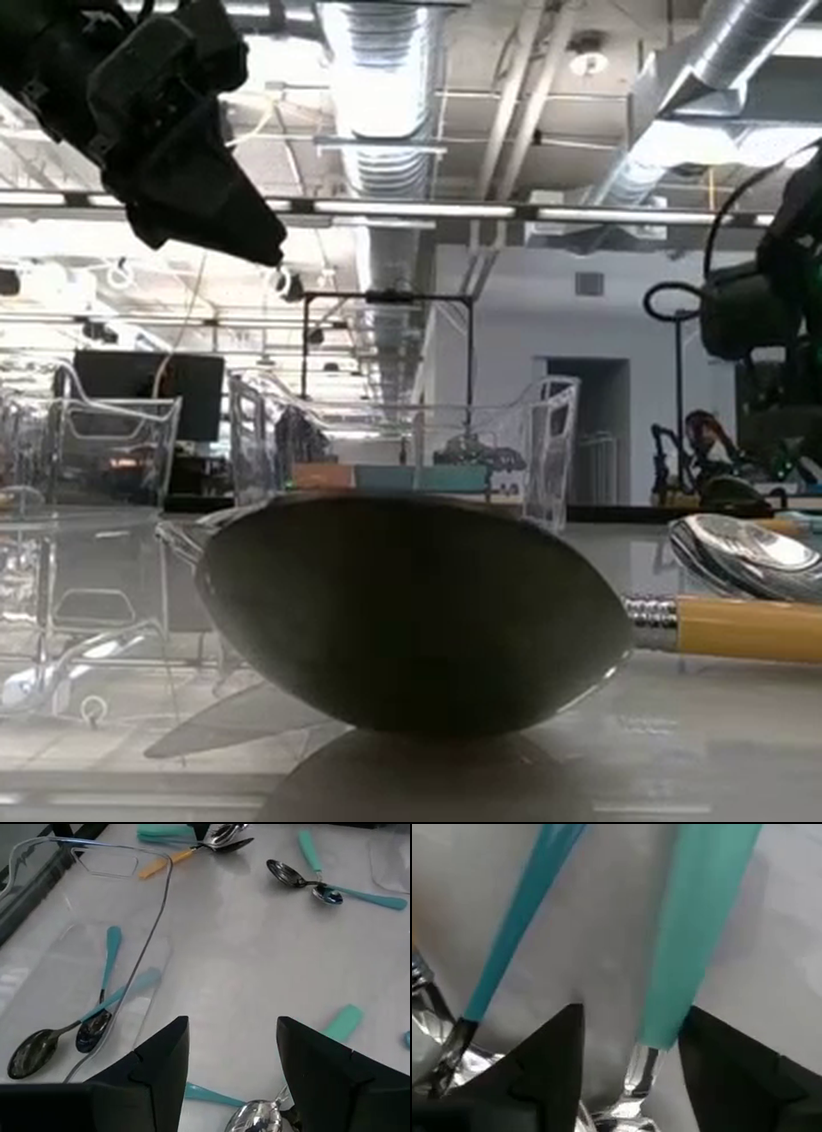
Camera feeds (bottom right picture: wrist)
(1) The spot at <817, 1021> vs the spot at <715, 882>: is the first one farther from the camera?
Solution: Yes.
(2) Judge whether the teal-handled spoon at <712, 866> lies more than 10 centimeters away from the camera.
Solution: No.
(3) Is the spot at <795, 923> less than 20 centimeters out from the lens?
Solution: Yes.
(4) How far is the spot at <665, 1101> from where the picture was taken? Round it.
Solution: 11 centimeters.
(5) distance from the spot at <815, 859> to the teal-handled spoon at <712, 866>? Round it.
Solution: 3 centimeters.
(6) Would you say the spot at <812, 990> or the thin blue-handled spoon at <547, 866> is farther from the camera?
Solution: The spot at <812, 990>.
(7) Say whether the spot at <815, 859> is located less than 5 centimeters from the camera that shot this.
Solution: No.
